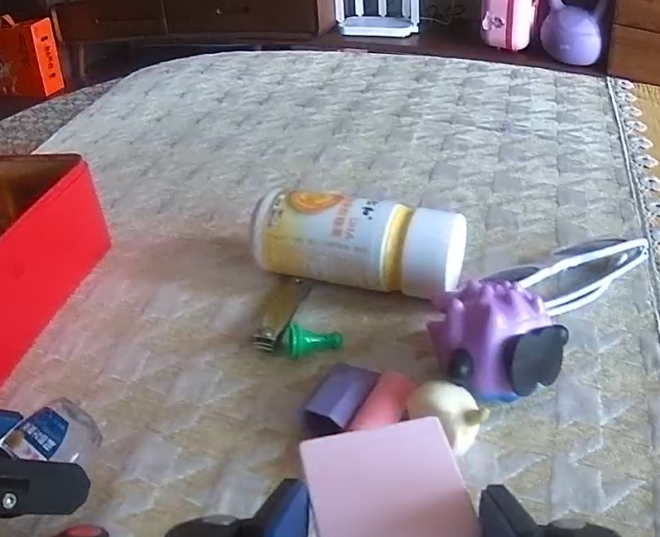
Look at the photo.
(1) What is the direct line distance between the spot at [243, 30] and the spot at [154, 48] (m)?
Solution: 0.702 meters
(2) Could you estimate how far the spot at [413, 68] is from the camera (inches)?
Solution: 23.3 inches
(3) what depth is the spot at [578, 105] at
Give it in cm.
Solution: 50.9 centimeters
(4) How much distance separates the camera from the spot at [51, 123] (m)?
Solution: 0.600 meters
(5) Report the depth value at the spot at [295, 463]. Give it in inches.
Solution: 9.4 inches
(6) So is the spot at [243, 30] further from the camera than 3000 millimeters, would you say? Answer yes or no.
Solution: No
